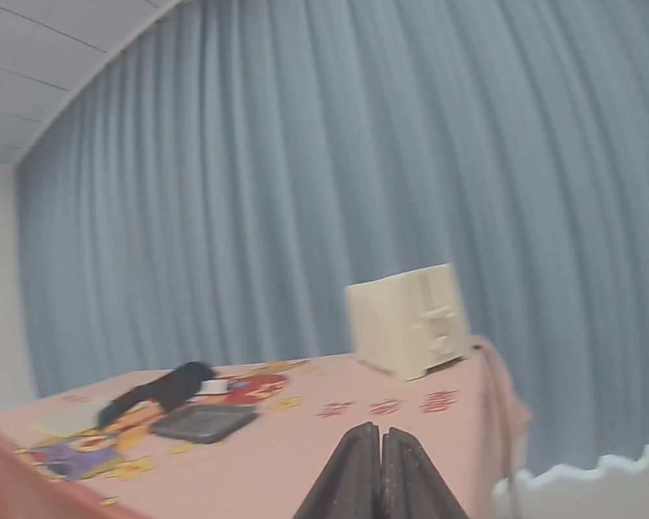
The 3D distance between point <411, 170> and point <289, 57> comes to 81.4 centimetres.
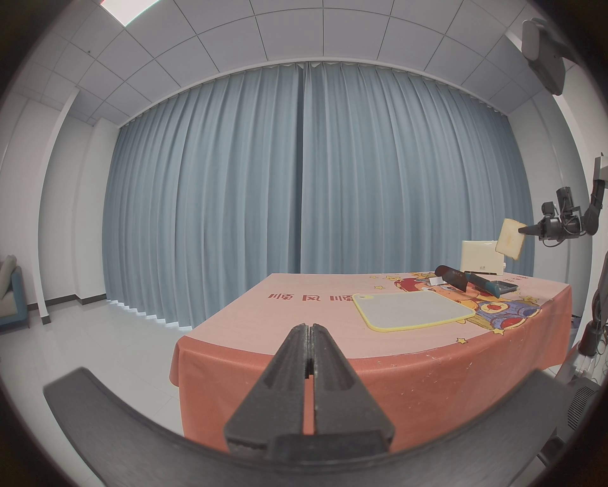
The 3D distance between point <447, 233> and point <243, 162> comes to 185.3 centimetres.
